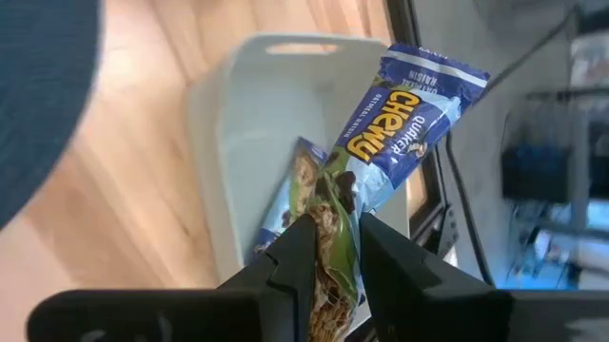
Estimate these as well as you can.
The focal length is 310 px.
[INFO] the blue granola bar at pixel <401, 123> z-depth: 11.0 cm
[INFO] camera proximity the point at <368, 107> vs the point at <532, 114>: the point at <368, 107>
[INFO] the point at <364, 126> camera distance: 11.3 cm
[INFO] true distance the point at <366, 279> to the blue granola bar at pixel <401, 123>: 5.5 cm
